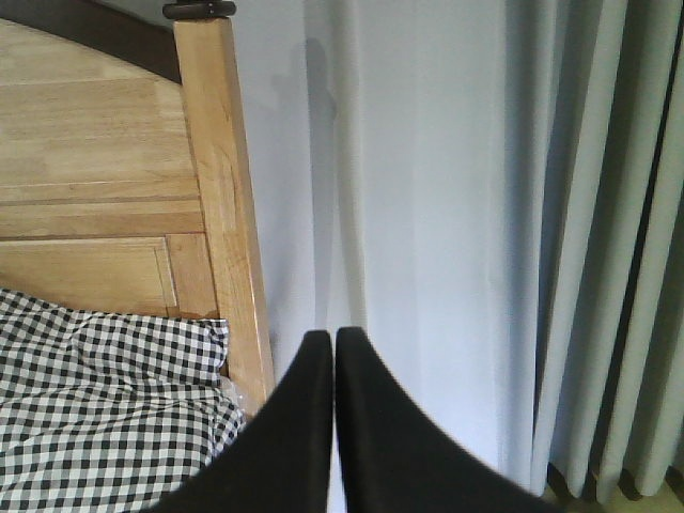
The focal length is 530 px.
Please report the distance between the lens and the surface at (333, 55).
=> 798 mm.
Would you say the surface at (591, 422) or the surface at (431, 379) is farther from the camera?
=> The surface at (591, 422).
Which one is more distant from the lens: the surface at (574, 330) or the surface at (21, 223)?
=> The surface at (574, 330).
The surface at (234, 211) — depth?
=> 758 mm.
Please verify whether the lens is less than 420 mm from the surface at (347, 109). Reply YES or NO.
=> NO.
